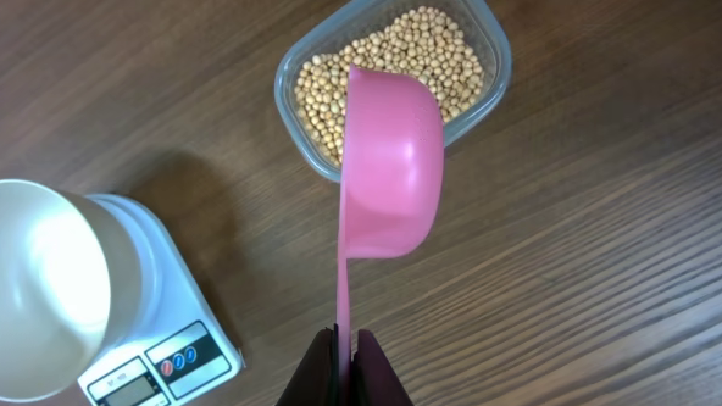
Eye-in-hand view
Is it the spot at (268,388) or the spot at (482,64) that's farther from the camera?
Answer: the spot at (268,388)
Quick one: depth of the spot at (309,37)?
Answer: about 28.3 centimetres
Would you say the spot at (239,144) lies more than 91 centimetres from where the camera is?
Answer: no
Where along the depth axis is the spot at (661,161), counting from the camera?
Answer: about 32.2 centimetres
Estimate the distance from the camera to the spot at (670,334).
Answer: about 32.2 centimetres
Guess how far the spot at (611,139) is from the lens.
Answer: about 32.7 centimetres
